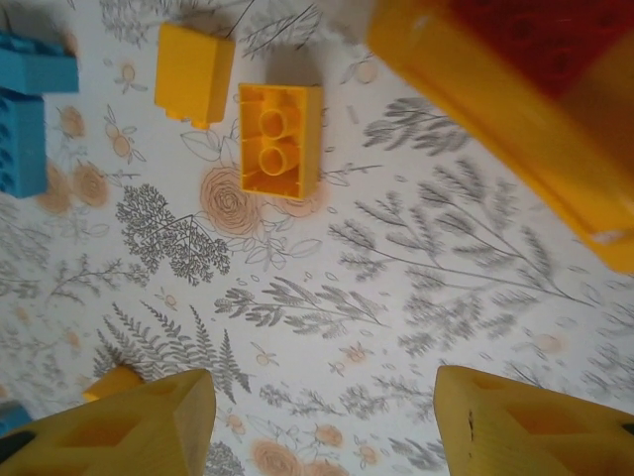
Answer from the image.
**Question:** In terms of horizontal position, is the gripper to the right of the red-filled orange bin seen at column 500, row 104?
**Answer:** no

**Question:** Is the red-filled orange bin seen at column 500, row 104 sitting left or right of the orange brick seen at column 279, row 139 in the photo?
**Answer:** right

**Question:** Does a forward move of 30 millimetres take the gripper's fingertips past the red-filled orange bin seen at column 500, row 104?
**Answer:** no

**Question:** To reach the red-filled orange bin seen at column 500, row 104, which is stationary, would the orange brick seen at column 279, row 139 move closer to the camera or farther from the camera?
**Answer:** closer

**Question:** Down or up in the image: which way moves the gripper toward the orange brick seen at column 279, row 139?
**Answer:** up

